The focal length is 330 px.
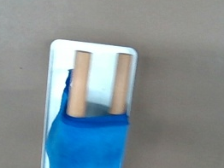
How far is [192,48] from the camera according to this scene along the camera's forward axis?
43.9 centimetres

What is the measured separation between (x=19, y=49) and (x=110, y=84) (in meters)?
0.122

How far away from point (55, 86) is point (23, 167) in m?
0.120

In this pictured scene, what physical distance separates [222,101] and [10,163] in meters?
0.298

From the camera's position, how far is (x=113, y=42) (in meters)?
0.427

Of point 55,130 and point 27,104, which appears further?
point 27,104

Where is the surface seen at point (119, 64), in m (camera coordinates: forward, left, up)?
(0.324, -0.007, 0.018)

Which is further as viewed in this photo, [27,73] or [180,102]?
[180,102]

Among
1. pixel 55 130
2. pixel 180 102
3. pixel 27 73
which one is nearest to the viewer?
pixel 55 130

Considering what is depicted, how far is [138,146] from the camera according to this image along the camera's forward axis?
17.74 inches

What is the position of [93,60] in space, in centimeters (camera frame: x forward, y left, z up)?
(42.3, 2.3, 2.8)

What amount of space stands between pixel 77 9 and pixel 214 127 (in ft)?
0.802

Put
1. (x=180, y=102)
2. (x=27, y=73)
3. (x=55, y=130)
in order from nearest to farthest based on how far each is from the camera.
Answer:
(x=55, y=130) → (x=27, y=73) → (x=180, y=102)

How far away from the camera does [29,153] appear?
43.6cm

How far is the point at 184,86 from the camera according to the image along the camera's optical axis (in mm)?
446

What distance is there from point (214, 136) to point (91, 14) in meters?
0.236

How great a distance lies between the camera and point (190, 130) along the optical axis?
45.6 centimetres

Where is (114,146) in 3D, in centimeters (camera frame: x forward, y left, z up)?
(32.4, -0.2, -6.2)

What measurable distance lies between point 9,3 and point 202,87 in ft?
0.883

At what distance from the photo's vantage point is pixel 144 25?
1.406 ft

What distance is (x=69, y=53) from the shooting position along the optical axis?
16.44 inches

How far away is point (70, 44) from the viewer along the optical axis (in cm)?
41.6
